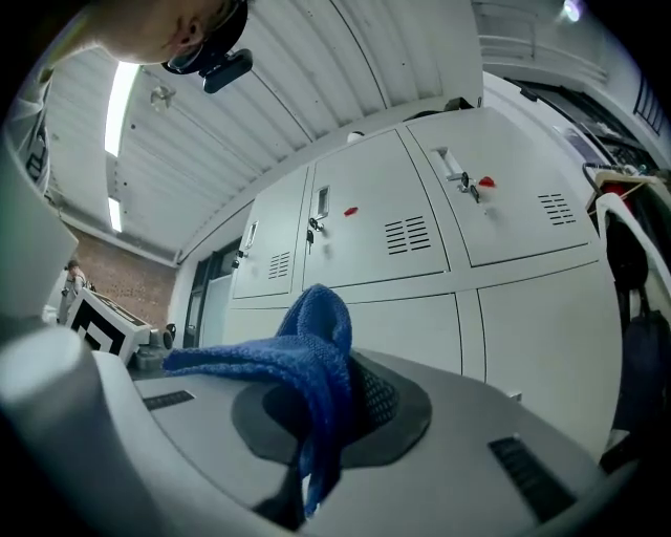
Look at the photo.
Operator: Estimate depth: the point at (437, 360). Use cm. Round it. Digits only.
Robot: 17
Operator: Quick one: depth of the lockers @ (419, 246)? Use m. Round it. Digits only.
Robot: 0.23
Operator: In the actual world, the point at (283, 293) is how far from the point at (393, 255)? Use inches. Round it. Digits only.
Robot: 9
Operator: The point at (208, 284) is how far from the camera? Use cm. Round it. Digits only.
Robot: 247
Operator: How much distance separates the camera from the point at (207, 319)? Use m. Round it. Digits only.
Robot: 2.15
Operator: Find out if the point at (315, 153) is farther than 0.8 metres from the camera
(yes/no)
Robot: Yes.
